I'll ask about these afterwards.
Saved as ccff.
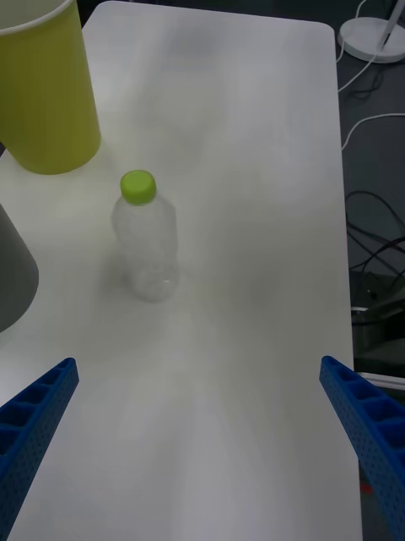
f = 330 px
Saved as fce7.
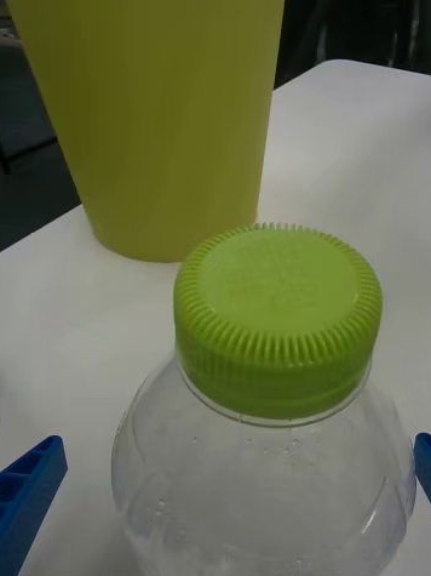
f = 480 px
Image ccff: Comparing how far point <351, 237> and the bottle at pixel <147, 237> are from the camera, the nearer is the bottle at pixel <147, 237>.
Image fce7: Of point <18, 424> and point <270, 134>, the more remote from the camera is point <270, 134>.
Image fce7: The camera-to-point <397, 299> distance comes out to fourteen inches.
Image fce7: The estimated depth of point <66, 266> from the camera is sixteen inches.
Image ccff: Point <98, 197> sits twenty-one inches from the camera.
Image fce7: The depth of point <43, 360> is thirteen inches.
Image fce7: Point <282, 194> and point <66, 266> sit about nine inches from each other.
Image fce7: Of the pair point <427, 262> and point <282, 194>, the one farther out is point <282, 194>.
